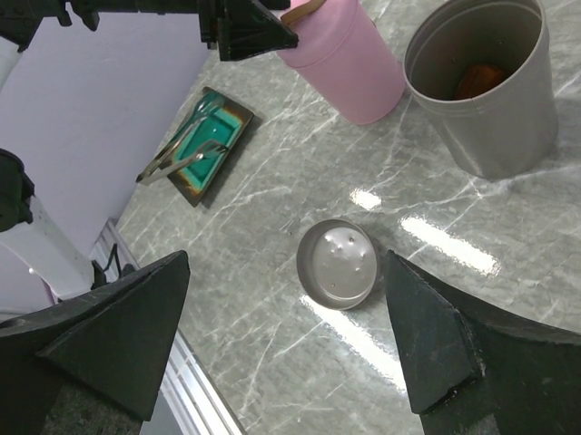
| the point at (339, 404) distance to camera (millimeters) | 413 |
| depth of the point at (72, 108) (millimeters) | 755 |
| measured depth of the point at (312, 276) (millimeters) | 474 |
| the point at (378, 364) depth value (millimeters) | 400 |
